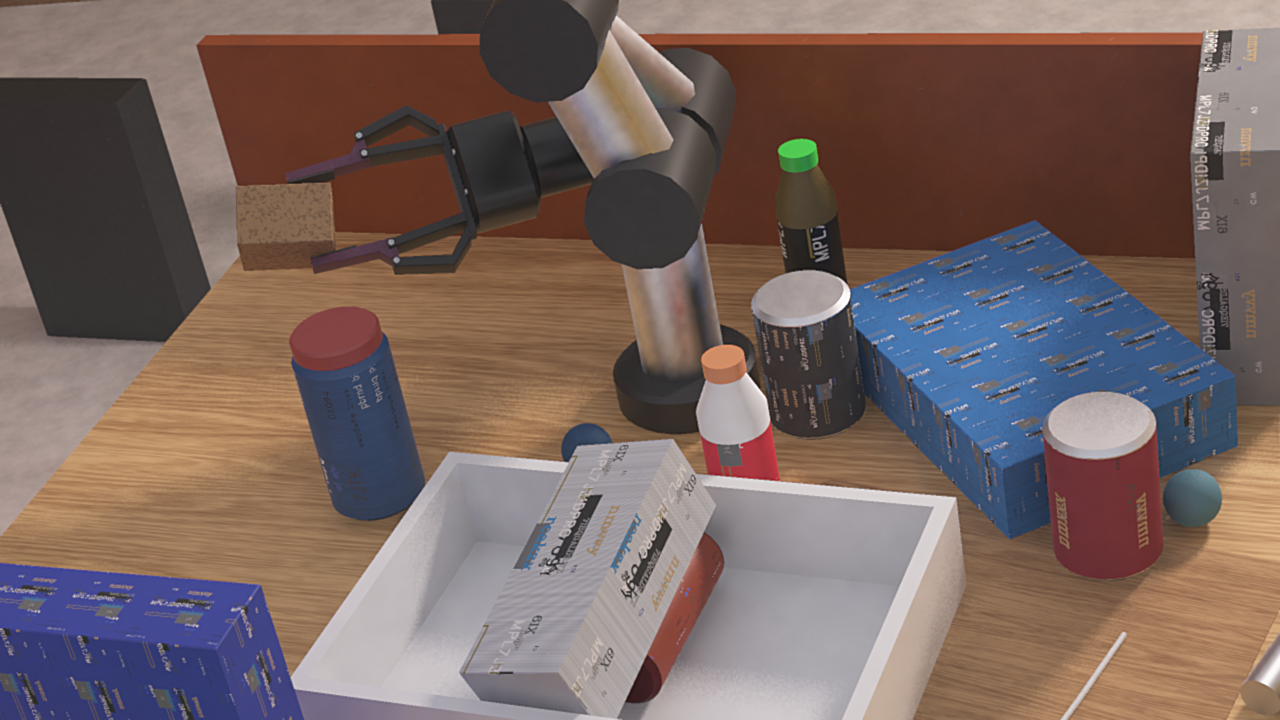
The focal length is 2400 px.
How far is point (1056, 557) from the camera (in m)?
1.644
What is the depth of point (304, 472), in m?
1.896
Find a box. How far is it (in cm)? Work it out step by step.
Position in the image: (592, 581)
Edge pixels: (531, 707), (665, 439)
Size in pixels = sqrt((665 - 531)^2 + (707 - 439)^2) = 300 px
Real size ≈ 20.4 cm
Depth = focal length * real size / size in pixels = 2400 * 20.4 / 300 = 163.2 cm
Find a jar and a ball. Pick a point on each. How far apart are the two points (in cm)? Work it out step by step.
Jar: at (356, 413), depth ≈ 176.6 cm
Ball: at (1192, 498), depth ≈ 163.2 cm
Difference in the image plane ≈ 58.6 cm
Depth difference = 176.6 - 163.2 = 13.4 cm
Total distance = sqrt(difference in the image plane^2 + depth difference^2) = sqrt(58.6^2 + 13.4^2) = 60.1 cm
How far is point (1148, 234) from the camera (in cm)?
194.1
